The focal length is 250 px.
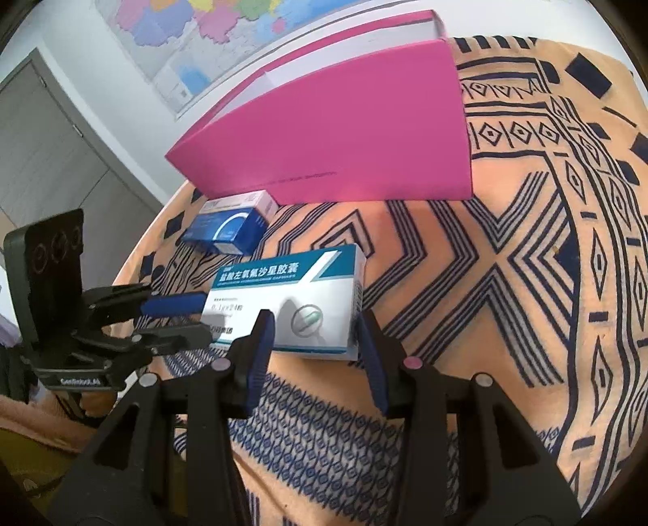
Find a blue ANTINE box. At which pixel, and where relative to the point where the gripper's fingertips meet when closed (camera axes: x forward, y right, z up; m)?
[231, 224], offset (0.084, -0.075, 0.063)

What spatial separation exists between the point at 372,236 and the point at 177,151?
207mm

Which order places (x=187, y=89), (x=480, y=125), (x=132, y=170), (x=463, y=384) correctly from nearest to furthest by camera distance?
(x=463, y=384) → (x=480, y=125) → (x=187, y=89) → (x=132, y=170)

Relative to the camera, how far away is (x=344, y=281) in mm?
130

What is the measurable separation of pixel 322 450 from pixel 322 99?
0.185 meters

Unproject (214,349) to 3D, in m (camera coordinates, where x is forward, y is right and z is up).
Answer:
(0.168, -0.075, -0.072)

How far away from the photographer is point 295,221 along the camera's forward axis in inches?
8.44

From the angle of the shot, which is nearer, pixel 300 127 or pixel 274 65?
pixel 300 127

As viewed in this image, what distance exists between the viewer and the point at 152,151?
0.896m

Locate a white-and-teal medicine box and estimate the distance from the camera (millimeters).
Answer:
(291, 299), 138 millimeters

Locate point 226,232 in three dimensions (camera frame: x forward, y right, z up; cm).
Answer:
(20.9, -7.7, 1.9)

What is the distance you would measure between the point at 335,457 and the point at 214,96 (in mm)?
693

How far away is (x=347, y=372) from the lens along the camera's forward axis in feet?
0.385

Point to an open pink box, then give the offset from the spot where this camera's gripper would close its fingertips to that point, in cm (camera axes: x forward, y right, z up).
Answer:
(344, 137), offset (1.1, 1.8, 10.8)

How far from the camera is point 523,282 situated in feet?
0.306

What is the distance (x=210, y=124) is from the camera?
165 mm

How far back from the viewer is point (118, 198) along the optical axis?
1049mm

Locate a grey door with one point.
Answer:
(52,153)

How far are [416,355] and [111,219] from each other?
150.2 centimetres

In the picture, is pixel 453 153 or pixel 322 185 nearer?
pixel 453 153

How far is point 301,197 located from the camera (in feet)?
0.705
